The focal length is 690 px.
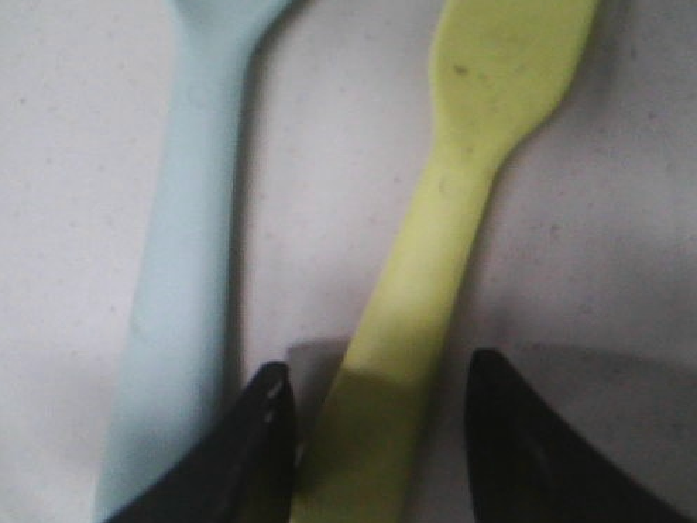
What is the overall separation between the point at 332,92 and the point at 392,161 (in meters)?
0.016

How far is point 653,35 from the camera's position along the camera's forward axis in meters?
0.114

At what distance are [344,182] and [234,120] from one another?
0.83 inches

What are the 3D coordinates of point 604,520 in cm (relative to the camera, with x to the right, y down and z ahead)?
(2.5, 2.5, 6.9)

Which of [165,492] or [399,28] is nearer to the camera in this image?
[165,492]

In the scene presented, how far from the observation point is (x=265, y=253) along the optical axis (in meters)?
0.120

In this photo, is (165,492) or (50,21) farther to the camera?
(50,21)

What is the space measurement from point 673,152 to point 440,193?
0.041 meters

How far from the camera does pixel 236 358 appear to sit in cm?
12.1

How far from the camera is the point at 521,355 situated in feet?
0.387

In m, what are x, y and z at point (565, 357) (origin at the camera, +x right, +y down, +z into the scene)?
(0.037, 0.016, 0.118)

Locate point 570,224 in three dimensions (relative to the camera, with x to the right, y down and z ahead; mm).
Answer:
(38, -6, 118)

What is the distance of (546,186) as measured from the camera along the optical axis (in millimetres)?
117

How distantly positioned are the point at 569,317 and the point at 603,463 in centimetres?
4.0

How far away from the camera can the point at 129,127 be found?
12.3 centimetres

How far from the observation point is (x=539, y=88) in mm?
108

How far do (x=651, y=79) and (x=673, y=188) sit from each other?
0.061ft

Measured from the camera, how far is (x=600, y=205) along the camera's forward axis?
11.7cm

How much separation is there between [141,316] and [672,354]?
0.292 ft

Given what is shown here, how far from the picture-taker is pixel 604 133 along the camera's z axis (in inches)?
4.56
